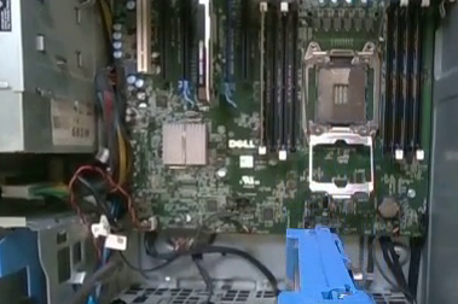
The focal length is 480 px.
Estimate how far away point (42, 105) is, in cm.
37.4
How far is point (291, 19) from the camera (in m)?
0.474
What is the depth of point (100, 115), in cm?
48.1
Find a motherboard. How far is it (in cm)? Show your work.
Pixel: (274, 59)
Edge pixels: (122, 70), (430, 77)
Apparent size = sqrt((430 - 122)**2 + (77 - 70)**2) = 308 px
Real size ~ 31.2 cm
Depth = focal length * real size / apparent size = 480 * 31.2 / 308 = 48.6 cm
